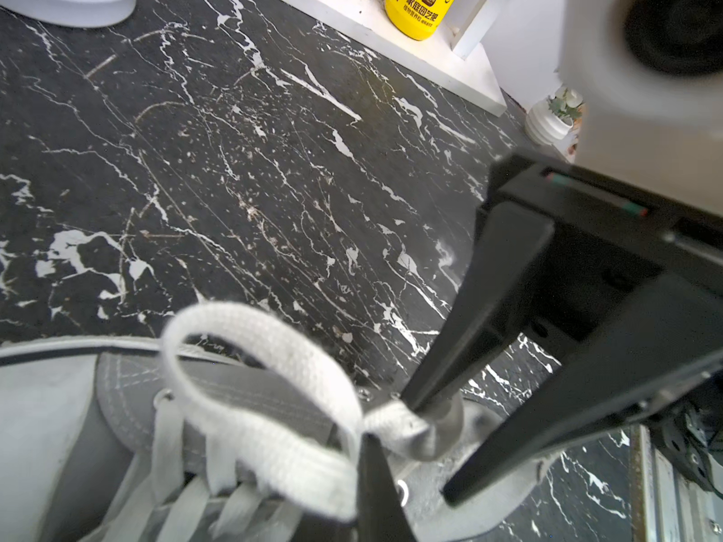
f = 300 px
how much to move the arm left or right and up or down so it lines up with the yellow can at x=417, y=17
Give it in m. right: 0.072 metres / up: 0.168 metres
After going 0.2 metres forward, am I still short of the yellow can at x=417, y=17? yep
